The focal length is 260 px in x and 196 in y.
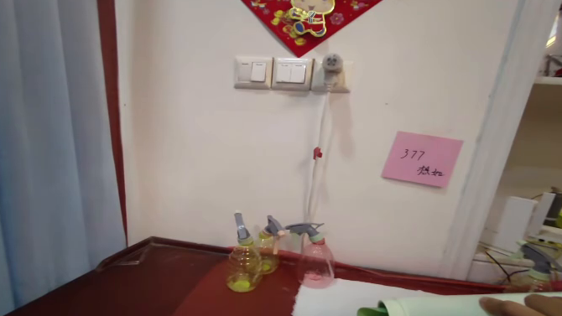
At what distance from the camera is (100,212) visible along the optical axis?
602 millimetres

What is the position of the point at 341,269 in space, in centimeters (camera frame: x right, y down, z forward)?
(15.2, 36.3, 61.1)

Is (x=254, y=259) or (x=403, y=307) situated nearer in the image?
(x=403, y=307)

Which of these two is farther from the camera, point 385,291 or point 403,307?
point 385,291

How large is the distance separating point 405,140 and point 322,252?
370 mm

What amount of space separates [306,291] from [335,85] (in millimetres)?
566

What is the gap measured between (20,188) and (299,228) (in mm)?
495

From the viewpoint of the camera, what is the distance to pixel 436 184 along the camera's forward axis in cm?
55.8

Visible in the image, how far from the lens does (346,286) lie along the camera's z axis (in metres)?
0.537

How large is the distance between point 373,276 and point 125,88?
838 mm

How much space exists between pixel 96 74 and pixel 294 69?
383 mm

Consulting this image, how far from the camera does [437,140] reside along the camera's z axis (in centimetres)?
54.3

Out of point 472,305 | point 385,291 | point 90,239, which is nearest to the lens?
point 472,305

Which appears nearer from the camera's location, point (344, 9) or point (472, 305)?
point (472, 305)

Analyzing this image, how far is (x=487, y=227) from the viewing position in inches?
24.09

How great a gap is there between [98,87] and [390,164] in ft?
2.065

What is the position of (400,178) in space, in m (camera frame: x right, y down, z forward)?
(0.273, 0.062, 0.572)

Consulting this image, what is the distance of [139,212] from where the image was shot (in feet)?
2.455

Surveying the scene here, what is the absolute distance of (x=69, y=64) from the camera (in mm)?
500

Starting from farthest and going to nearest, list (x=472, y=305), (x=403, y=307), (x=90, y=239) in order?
(x=90, y=239)
(x=403, y=307)
(x=472, y=305)

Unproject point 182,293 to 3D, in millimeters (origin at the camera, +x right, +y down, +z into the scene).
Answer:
(-196, 364, 523)

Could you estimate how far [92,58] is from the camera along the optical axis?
54.7 cm

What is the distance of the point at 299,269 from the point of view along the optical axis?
564 millimetres
